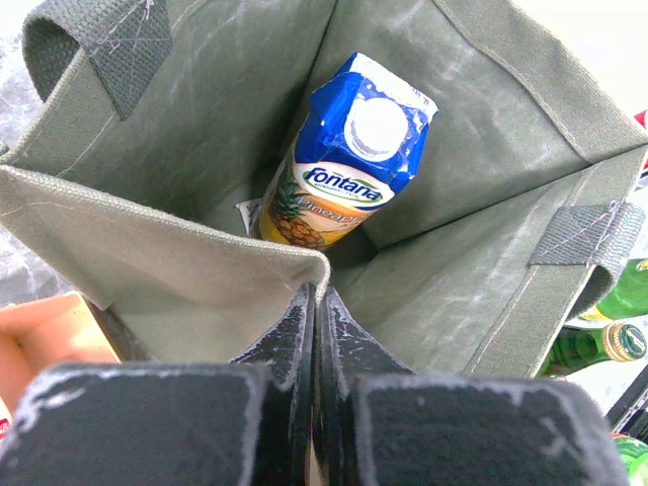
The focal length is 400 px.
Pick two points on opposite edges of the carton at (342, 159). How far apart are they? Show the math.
True size ~ 7.1 cm
Opposite edges: (295, 138), (403, 188)
Apparent size = sqrt((403 - 295)**2 + (188 - 138)**2) = 119 px
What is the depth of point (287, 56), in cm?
27.1
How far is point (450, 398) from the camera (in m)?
0.03
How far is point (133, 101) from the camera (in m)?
0.17
